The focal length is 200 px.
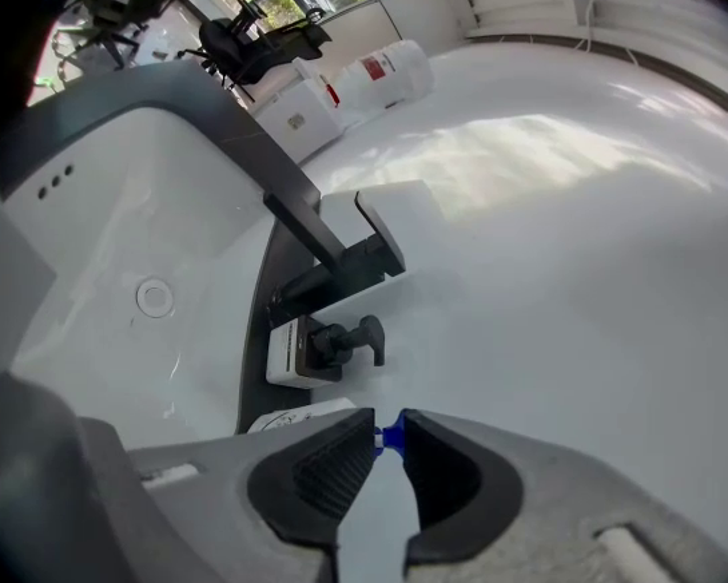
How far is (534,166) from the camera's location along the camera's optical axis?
23.9 cm

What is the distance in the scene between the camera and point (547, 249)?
183mm

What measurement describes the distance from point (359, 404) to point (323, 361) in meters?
0.073

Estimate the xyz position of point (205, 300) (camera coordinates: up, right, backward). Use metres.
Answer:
(-0.010, -0.261, -0.291)

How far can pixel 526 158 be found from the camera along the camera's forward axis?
25.5 centimetres

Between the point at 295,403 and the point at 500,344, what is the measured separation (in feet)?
0.847

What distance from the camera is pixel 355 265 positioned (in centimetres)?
22.6

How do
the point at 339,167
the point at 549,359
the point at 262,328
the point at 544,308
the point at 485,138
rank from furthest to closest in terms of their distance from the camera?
the point at 339,167 > the point at 485,138 > the point at 262,328 > the point at 544,308 > the point at 549,359

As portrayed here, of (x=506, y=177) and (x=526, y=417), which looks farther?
(x=506, y=177)

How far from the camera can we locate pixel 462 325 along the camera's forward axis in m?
0.204

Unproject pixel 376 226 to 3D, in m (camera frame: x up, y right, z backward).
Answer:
(0.064, 0.011, -0.196)

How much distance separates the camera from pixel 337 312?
1.031ft

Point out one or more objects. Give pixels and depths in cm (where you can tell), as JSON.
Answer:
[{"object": "black pump bottle", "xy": [323, 346], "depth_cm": 21.0}, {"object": "blue pump cap", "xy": [389, 436]}, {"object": "faucet", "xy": [317, 230], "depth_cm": 21.2}]

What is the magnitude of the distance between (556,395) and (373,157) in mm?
652

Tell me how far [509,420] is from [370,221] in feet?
0.765

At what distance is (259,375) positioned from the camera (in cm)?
21.7

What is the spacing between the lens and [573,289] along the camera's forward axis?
149mm

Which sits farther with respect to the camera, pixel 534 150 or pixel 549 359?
pixel 534 150
